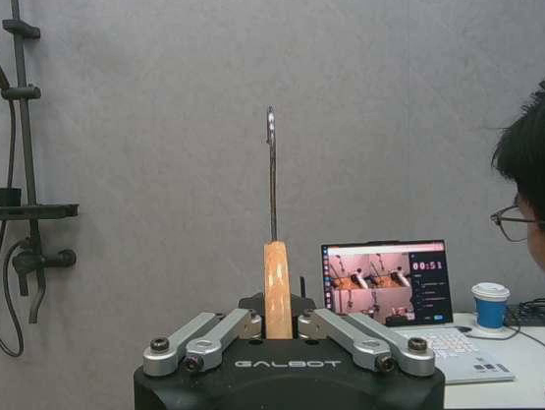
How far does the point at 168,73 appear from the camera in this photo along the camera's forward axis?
1215 mm

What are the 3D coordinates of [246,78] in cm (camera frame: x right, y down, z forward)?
(-8.1, -39.7, 121.6)

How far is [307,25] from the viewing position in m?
1.203

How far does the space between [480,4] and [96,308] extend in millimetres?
1555

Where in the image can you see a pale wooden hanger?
(279,283)

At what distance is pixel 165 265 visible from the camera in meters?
1.260

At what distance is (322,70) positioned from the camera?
3.982ft

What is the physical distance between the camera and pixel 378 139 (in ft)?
4.033

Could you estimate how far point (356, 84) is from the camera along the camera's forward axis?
1217mm

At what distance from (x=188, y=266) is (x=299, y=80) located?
2.286ft

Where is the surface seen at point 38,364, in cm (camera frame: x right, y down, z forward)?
(-81.7, 55.7, 128.5)

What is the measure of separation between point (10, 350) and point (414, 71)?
1.638 m

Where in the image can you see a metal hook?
[271, 170]

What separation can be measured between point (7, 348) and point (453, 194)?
158.9 centimetres

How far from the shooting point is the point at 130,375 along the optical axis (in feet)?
4.236

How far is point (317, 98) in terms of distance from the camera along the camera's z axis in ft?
4.003
